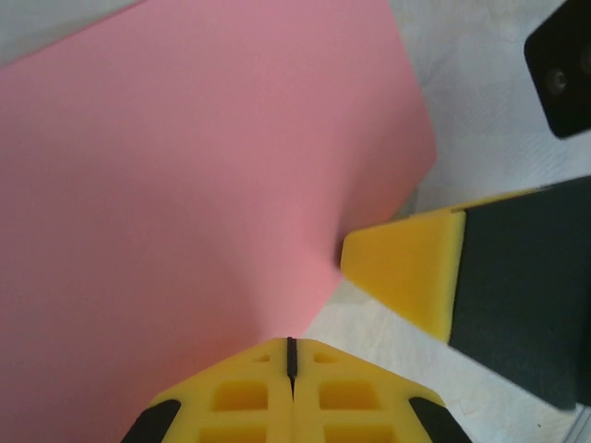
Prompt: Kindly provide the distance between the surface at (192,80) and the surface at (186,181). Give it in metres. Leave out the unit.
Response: 0.023

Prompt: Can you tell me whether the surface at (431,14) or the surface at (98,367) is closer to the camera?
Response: surface at (98,367)

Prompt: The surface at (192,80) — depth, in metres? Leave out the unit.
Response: 0.082

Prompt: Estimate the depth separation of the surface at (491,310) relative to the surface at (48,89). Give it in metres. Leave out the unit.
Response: 0.024

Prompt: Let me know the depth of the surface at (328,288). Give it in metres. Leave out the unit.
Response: 0.120

